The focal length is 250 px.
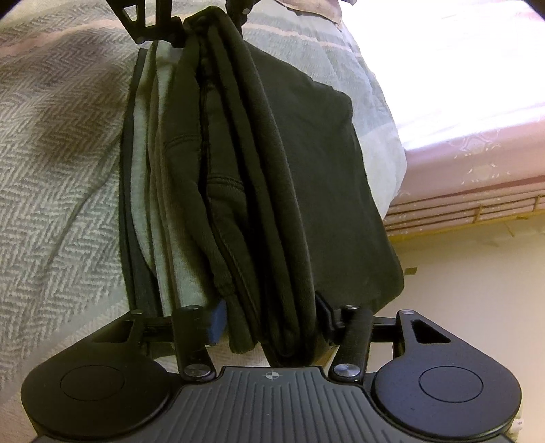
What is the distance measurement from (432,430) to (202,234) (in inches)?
4.17

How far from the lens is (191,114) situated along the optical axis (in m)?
0.114

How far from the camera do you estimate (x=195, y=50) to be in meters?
0.113

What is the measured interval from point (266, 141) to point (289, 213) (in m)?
0.033

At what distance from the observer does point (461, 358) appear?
5.1 cm

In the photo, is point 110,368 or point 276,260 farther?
point 276,260

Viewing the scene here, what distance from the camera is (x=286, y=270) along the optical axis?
10.7 cm

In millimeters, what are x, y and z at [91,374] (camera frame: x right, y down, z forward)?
(-44, 33, 47)

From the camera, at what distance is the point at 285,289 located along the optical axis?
0.106m

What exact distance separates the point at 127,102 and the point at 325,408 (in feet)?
0.751

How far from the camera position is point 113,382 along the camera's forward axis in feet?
0.153

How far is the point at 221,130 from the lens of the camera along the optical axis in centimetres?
11.0

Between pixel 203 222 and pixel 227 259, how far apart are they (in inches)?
0.74

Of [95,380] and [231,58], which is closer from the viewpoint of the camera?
[95,380]

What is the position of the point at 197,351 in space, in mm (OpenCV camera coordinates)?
(-20, 31, 67)

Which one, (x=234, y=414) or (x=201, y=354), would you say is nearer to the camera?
(x=234, y=414)

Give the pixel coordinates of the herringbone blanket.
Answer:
(51, 170)

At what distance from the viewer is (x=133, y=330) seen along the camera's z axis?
7.4 cm

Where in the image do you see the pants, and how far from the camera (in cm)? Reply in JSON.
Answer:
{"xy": [272, 170], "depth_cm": 10.4}
